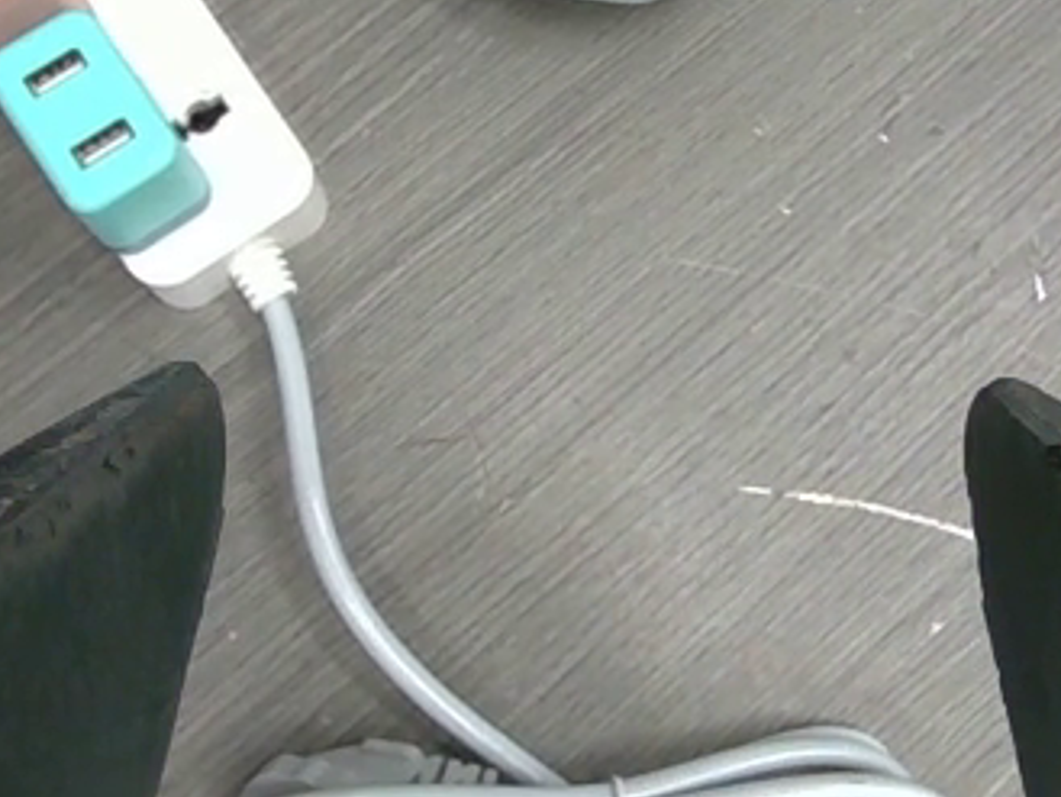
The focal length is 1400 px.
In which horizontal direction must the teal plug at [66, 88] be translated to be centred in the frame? Right
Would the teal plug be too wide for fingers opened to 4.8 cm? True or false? False
